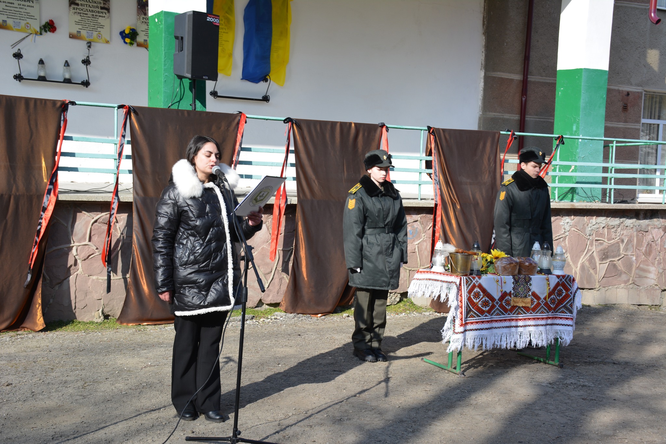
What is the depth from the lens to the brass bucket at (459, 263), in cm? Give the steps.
Edges: (449, 255), (473, 255)
Real size across the line of sight ≈ 20.5 cm
Apparent size = 473 - 449 = 24 px
Focal length ≈ 590 px
Depth = focal length × real size / apparent size = 590 × 20.5 / 24 = 504.0 cm
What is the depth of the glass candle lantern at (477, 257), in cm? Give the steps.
Edges: (477, 240), (475, 275)
Real size across the line of sight ≈ 30.3 cm
Apparent size = √((477 - 475)² + (275 - 240)²) = 35 px
Depth = focal length × real size / apparent size = 590 × 30.3 / 35 = 510.8 cm
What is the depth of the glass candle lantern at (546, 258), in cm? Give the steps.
Edges: (545, 241), (545, 274)
Real size across the line of sight ≈ 30.7 cm
Apparent size = 274 - 241 = 33 px
Depth = focal length × real size / apparent size = 590 × 30.7 / 33 = 548.9 cm
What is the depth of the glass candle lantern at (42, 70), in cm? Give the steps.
Edges: (41, 58), (42, 80)
Real size across the line of sight ≈ 31.8 cm
Apparent size = √((42 - 41)² + (80 - 58)²) = 22 px
Depth = focal length × real size / apparent size = 590 × 31.8 / 22 = 852.8 cm
